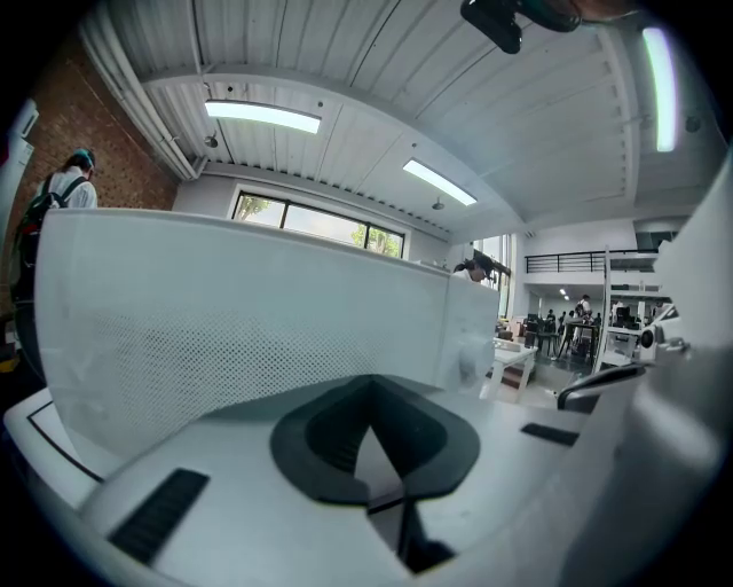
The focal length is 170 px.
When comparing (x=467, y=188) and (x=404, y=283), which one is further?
(x=467, y=188)

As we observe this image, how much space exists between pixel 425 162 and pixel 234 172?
9.743 ft

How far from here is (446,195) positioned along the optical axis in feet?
8.480

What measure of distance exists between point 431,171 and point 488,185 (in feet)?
3.059

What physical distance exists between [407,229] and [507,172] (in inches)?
85.98

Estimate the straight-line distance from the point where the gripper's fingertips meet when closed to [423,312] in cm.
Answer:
5.1

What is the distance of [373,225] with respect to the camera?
347.5cm

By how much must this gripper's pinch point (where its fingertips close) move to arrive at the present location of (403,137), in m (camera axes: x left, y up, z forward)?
(-0.402, 1.850, 1.475)

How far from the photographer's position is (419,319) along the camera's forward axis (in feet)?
0.392

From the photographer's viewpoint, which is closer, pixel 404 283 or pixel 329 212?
pixel 404 283

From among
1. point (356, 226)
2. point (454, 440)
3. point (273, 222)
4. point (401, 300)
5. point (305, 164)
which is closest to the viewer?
point (454, 440)

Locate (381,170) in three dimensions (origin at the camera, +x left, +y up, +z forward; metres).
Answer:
(-0.203, 1.810, 2.256)

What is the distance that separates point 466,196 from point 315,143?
2116 mm

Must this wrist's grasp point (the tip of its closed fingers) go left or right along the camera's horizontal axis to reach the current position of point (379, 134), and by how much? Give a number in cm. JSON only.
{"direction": "right", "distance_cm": 12.4}

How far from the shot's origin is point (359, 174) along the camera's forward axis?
2427 mm

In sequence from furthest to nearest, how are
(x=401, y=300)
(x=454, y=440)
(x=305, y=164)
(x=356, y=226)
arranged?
1. (x=356, y=226)
2. (x=305, y=164)
3. (x=401, y=300)
4. (x=454, y=440)

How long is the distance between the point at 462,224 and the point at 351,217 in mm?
2454

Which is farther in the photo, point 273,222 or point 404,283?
point 273,222

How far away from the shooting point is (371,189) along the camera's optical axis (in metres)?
2.811

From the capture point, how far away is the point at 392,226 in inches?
137.32

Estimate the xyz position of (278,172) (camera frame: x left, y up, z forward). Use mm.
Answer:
(1511, 2020, 2390)

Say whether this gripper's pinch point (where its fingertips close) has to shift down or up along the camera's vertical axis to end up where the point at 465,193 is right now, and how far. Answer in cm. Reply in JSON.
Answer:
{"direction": "up", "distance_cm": 133.1}

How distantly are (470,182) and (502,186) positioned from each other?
485mm

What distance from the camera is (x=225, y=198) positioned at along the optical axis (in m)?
2.123

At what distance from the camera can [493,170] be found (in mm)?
1674

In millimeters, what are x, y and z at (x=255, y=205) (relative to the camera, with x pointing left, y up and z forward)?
(1981, 1521, 2552)

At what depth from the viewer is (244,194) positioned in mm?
2438
